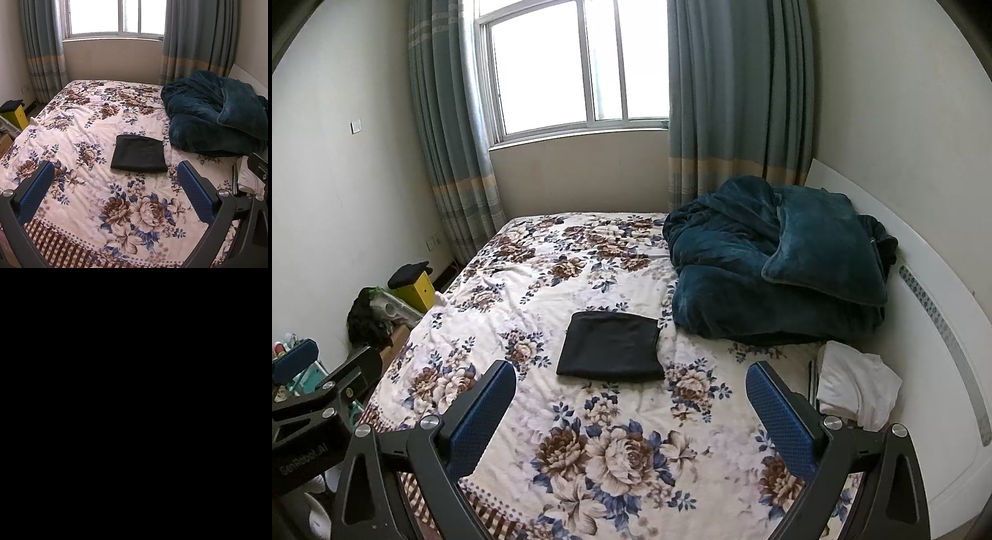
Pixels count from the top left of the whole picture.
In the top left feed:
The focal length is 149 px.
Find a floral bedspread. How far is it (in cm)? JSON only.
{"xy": [89, 128], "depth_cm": 106.3}
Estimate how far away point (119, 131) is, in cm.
104.1
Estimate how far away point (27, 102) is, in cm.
209.0
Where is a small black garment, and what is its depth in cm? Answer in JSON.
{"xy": [139, 154], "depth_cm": 84.8}
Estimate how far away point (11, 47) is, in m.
1.528
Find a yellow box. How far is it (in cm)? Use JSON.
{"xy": [16, 118], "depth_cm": 153.0}
